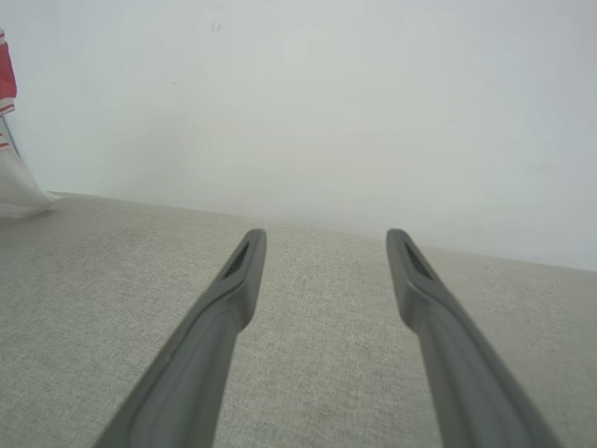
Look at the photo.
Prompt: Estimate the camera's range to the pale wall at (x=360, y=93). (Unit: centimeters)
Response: approximately 48.0cm

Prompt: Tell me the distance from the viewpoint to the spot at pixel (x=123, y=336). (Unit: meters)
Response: approximately 0.233m

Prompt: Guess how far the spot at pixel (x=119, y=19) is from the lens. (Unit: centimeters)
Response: approximately 56.8cm

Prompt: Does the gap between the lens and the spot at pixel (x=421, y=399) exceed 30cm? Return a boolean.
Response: false

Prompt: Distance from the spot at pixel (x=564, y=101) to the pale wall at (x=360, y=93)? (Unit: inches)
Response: approximately 11.6in

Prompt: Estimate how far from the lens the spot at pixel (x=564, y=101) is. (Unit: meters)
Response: approximately 0.386m

